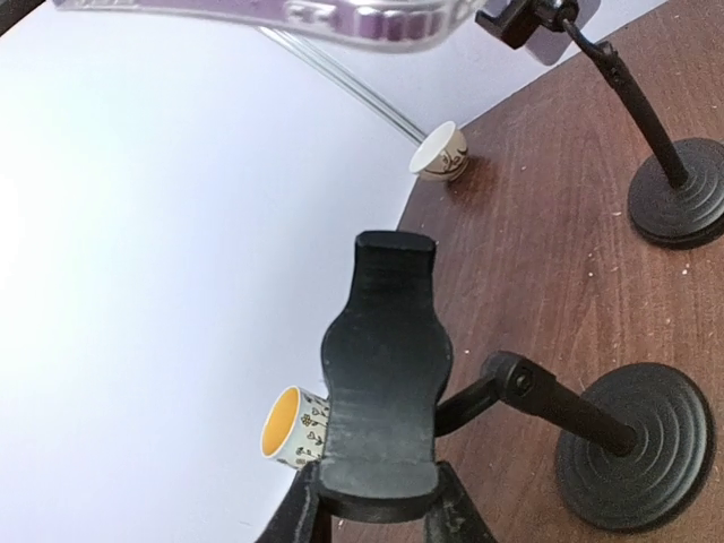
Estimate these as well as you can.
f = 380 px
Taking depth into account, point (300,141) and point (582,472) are 709mm apart.
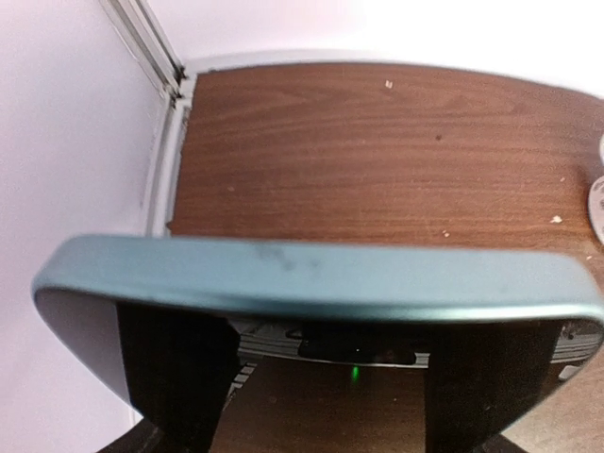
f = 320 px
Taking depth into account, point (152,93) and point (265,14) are 147mm apart.
